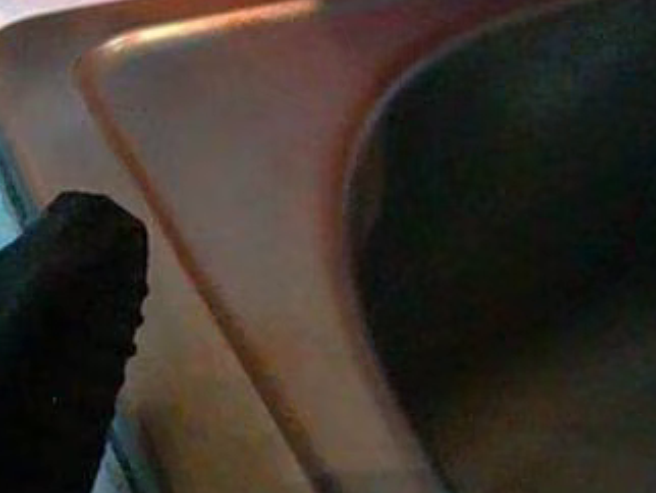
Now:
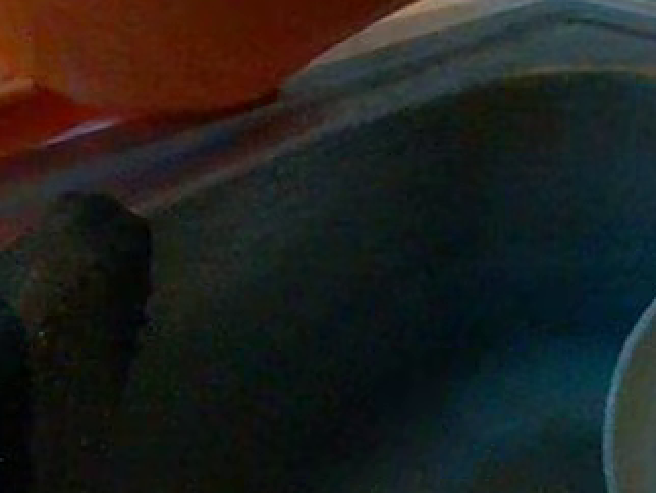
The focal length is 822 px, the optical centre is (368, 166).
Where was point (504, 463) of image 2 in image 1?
out of view
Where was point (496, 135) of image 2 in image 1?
out of view
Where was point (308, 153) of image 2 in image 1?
out of view
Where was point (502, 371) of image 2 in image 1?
out of view
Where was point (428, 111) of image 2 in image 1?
out of view
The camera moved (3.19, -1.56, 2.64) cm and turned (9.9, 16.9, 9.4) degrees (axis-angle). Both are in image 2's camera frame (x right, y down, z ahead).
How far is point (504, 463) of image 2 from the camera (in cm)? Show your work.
Same point in image 1: out of view, so can't triangulate
Depth ≈ 35.9 cm
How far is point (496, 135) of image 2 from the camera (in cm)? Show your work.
Same point in image 1: out of view, so can't triangulate
Depth ≈ 33.2 cm
